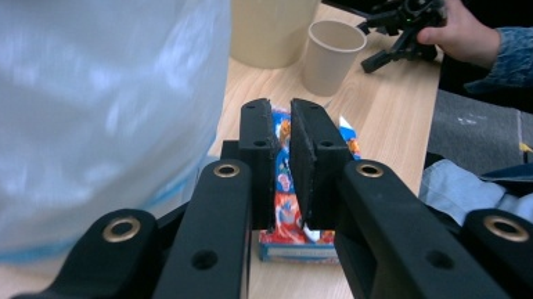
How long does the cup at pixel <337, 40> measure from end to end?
10.0 cm
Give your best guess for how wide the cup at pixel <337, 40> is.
6.2 cm
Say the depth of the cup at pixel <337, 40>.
41.5 cm
